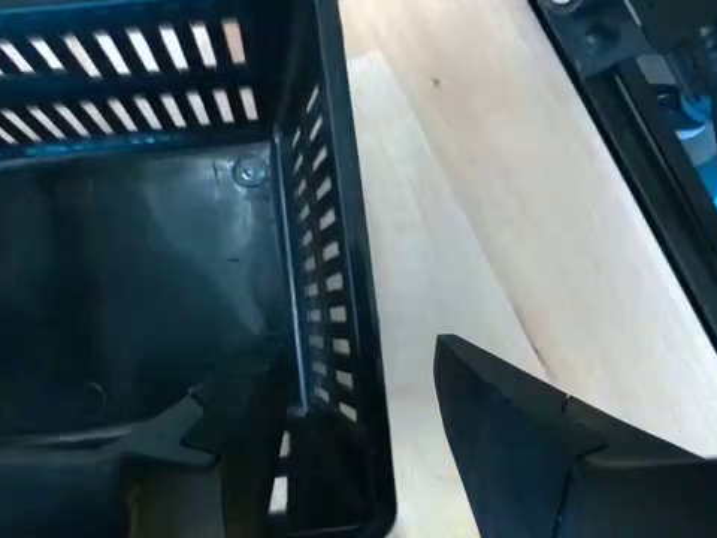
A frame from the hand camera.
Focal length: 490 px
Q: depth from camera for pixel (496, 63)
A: approx. 0.157 m
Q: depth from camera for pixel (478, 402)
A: approx. 0.084 m
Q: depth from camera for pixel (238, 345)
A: approx. 0.139 m
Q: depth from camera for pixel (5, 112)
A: approx. 0.119 m
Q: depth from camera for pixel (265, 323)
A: approx. 0.140 m
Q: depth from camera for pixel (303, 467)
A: approx. 0.129 m
